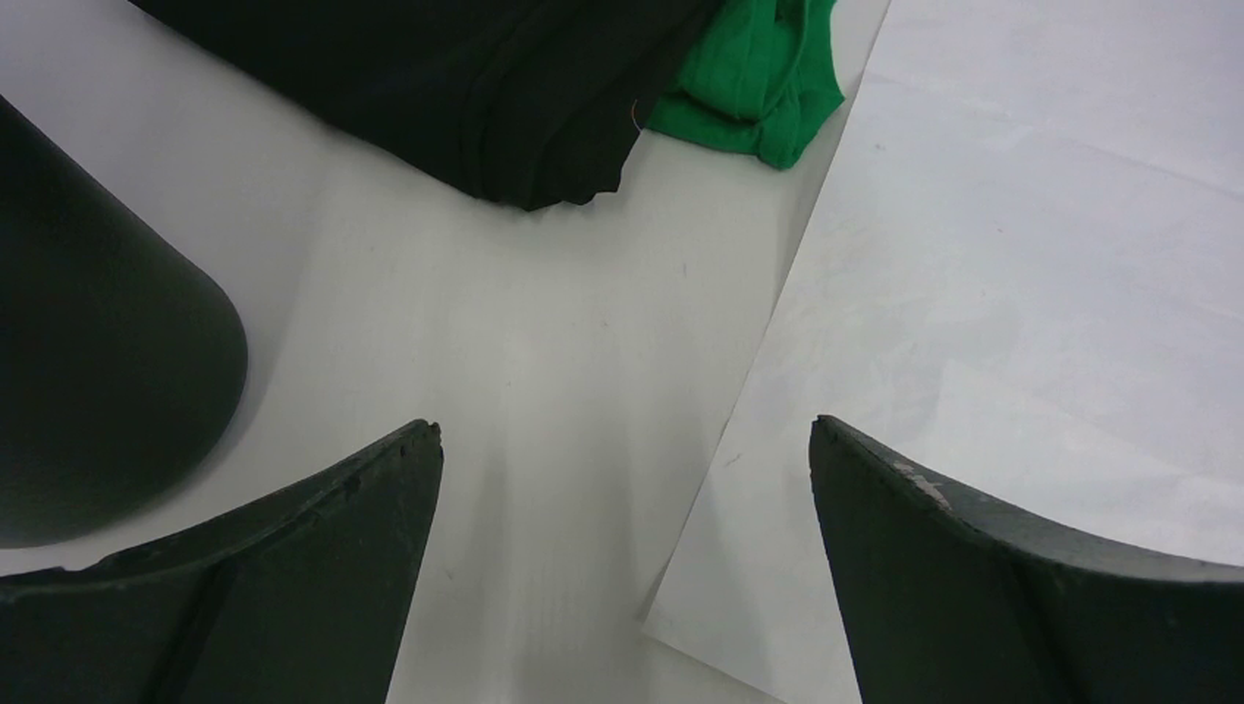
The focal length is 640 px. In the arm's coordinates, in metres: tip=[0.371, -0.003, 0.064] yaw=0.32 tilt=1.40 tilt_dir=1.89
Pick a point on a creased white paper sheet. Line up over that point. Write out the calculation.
Creased white paper sheet: pixel (1008, 323)
Going straight down, the gripper lands at: (623, 498)
Offset right in the picture ≈ 0.138 m
Offset up in the picture ≈ 0.063 m
Picture right, in the arm's axes = (cos(yaw), sin(yaw)) = (cos(0.32), sin(0.32)) = (0.949, 0.315)
Picture up, in the arm's axes = (-sin(yaw), cos(yaw)) = (-0.315, 0.949)
Move = offset right * picture right + offset up * picture up = 0.138 * (0.949, 0.315) + 0.063 * (-0.315, 0.949) = (0.111, 0.103) m
Target = tip + move = (0.371, -0.003) + (0.111, 0.103) = (0.482, 0.100) m
Length of the move = sqrt(0.111^2 + 0.103^2) = 0.151 m
Lined up to begin with (within 0.02 m)? 0.151 >= 0.02, so no
